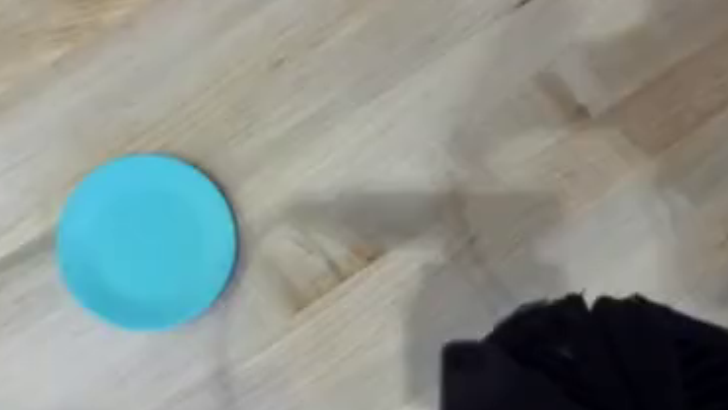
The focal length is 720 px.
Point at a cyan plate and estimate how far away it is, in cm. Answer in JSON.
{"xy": [146, 241], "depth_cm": 47.0}
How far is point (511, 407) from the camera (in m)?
0.148
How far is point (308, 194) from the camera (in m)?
0.479
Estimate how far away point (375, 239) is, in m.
0.479
